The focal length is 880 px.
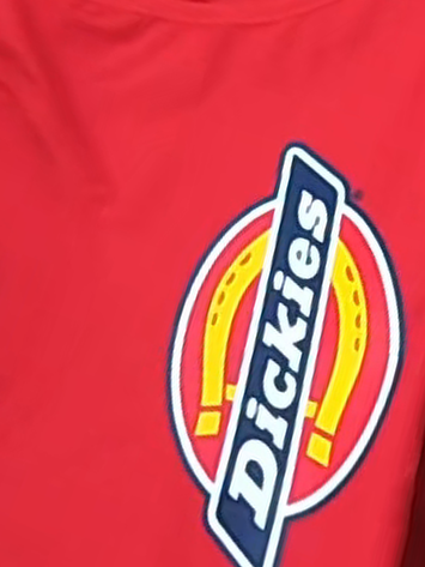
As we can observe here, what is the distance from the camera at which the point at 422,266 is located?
48.7 centimetres

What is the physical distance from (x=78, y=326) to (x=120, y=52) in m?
0.173

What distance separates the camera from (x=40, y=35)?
542 millimetres

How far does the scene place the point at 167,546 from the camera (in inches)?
20.29

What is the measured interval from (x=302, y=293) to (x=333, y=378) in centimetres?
5.2

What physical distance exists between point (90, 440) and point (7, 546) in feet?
0.233

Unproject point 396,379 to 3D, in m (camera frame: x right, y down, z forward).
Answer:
(0.100, 0.051, 0.485)

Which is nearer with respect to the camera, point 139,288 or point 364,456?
point 364,456

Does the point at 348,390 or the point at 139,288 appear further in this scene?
the point at 139,288

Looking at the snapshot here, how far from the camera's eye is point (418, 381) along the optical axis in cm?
48.2

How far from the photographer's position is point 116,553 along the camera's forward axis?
52.0 cm

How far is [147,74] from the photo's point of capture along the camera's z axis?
549 millimetres

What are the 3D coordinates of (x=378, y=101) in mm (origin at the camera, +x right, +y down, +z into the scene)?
(99, -108, 511)

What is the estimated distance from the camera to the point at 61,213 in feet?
1.839

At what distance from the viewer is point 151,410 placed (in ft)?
1.771

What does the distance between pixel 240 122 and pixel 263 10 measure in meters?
0.073

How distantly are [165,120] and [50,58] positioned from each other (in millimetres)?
82

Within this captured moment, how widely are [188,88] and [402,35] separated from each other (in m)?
0.138

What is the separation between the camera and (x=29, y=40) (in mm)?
542

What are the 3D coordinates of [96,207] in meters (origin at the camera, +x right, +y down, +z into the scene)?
(-0.073, -0.048, 0.560)
